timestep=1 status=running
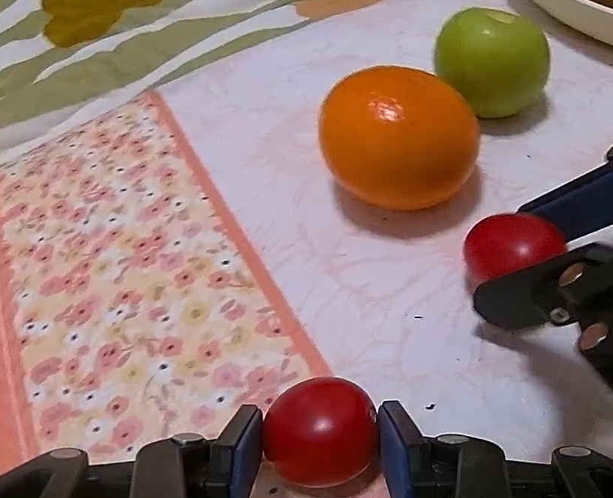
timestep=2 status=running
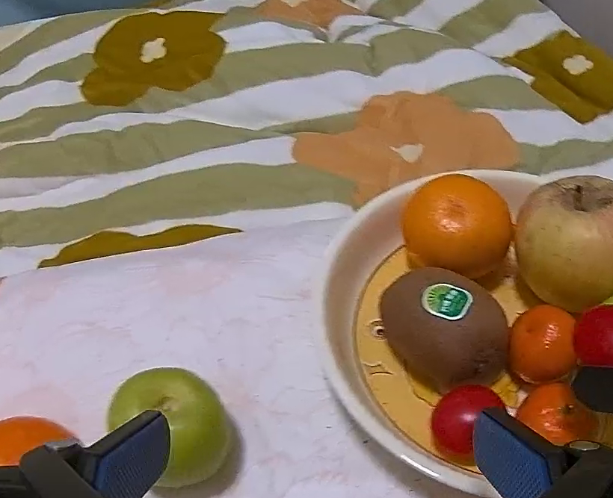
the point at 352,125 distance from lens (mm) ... 735
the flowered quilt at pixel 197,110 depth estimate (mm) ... 774
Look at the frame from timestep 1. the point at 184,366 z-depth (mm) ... 194
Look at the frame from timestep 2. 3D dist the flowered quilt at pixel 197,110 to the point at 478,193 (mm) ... 577
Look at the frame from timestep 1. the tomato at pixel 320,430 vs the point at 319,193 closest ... tomato at pixel 320,430
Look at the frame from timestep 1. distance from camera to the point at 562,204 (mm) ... 167
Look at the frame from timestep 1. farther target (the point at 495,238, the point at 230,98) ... point at 230,98
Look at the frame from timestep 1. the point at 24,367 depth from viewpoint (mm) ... 204
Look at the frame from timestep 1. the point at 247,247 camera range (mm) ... 223
